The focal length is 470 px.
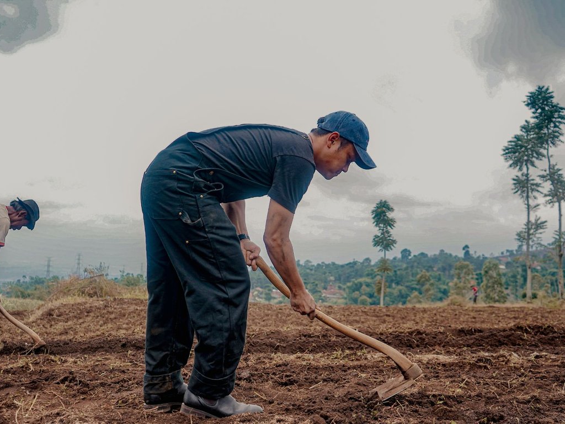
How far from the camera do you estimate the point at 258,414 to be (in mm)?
2548

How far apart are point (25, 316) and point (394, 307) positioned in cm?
1041

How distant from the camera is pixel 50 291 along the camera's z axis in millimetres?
14602

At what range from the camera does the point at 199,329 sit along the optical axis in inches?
95.0

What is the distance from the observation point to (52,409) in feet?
8.94

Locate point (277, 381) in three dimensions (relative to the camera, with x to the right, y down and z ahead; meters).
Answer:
(-0.04, 1.29, 3.54)

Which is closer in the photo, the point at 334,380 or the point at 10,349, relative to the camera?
the point at 334,380

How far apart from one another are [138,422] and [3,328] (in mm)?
6921

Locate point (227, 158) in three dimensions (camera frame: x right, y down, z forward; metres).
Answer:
(-0.31, -0.30, 2.57)

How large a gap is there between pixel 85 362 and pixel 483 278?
46341 mm

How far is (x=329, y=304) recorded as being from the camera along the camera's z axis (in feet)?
50.6

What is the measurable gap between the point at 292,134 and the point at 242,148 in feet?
0.95

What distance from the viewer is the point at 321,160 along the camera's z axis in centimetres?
270

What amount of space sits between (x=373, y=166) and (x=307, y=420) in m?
1.45

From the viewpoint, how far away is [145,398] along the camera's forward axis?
271 centimetres

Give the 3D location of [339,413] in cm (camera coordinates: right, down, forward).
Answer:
(32, 115, 267)

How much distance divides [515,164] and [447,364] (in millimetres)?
28685

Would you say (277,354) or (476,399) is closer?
(476,399)

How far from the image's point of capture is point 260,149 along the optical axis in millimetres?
2571

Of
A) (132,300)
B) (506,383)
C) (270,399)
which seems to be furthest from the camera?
(132,300)

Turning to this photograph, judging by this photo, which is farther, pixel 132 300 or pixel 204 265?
pixel 132 300

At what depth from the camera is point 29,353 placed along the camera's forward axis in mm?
5100

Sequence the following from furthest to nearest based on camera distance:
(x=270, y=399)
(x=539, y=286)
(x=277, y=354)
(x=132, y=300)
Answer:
(x=539, y=286), (x=132, y=300), (x=277, y=354), (x=270, y=399)
